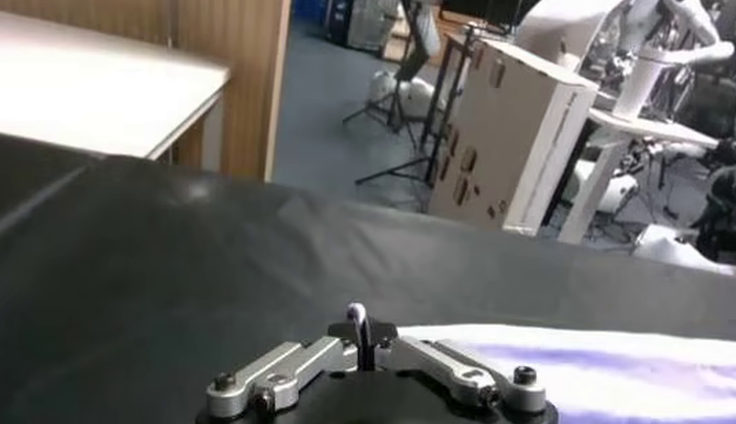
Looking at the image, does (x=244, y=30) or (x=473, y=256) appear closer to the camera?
(x=473, y=256)

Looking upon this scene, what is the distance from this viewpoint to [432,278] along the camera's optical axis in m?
0.43

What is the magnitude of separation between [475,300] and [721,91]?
510.1cm

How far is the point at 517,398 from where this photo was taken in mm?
157

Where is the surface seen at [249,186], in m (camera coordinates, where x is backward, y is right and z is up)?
(-0.503, -0.134, 0.029)

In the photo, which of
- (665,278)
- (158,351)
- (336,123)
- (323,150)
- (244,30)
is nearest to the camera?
(158,351)

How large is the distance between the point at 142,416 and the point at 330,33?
258.26 inches

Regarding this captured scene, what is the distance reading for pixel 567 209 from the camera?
2753mm

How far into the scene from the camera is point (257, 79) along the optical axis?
96.1 cm

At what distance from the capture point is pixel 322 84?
4137 millimetres

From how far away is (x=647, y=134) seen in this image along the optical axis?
1.26 meters

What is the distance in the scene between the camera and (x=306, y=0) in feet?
21.92

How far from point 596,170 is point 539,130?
409 millimetres

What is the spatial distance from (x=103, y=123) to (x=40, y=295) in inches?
14.28

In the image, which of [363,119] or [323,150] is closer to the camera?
[323,150]

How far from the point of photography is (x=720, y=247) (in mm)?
1980

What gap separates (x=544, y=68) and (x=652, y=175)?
2.96m

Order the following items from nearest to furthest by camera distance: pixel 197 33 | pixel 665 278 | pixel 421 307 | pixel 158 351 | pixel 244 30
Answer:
pixel 158 351 < pixel 421 307 < pixel 665 278 < pixel 244 30 < pixel 197 33

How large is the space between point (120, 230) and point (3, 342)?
13.7 centimetres

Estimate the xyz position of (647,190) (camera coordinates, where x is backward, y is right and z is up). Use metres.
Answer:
(-3.329, 1.991, 0.151)

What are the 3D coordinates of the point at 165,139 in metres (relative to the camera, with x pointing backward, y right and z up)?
(-0.630, -0.289, 0.103)

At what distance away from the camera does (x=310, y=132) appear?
9.798 feet

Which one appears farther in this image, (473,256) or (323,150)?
(323,150)
